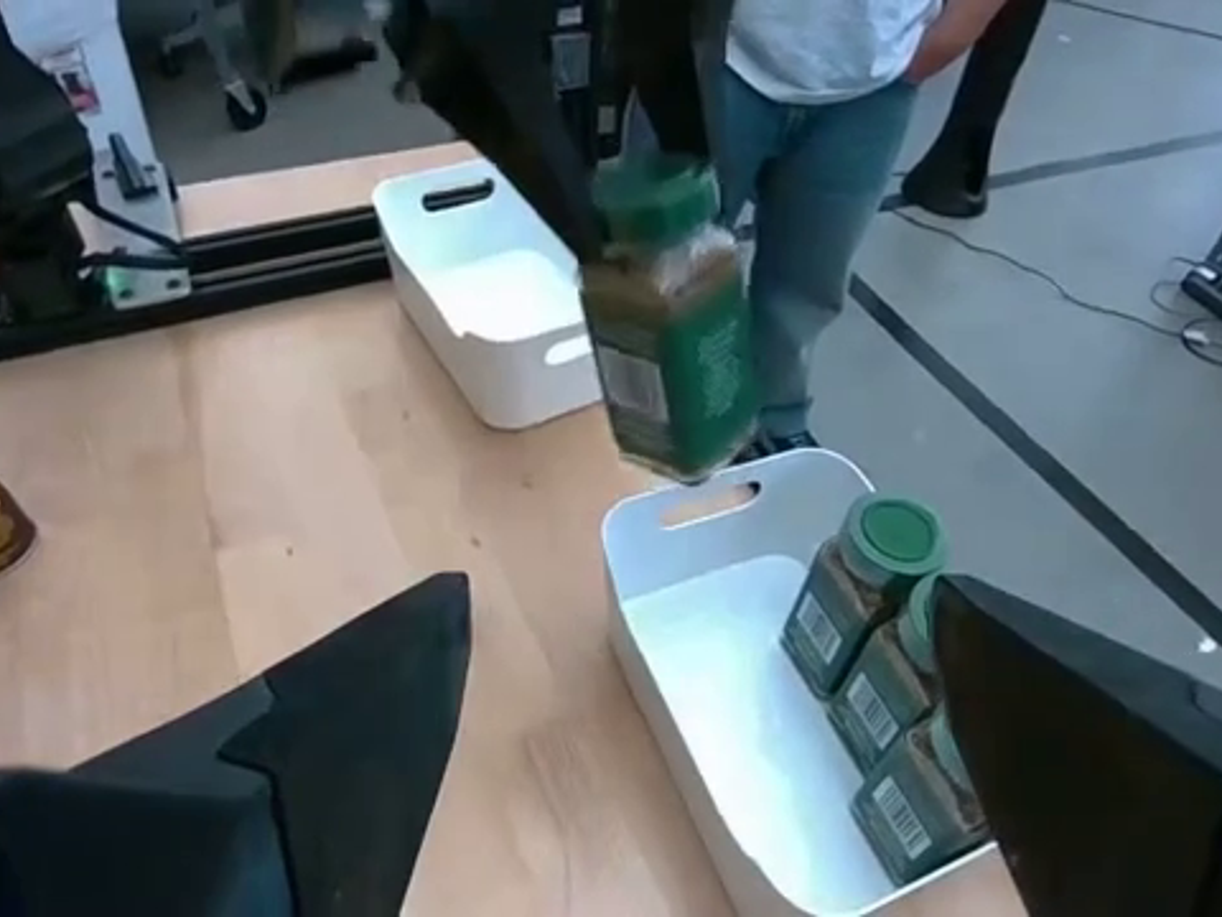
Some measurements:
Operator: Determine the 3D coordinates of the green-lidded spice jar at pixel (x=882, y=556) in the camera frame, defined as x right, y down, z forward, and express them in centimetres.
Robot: (10.8, 3.9, 34.0)
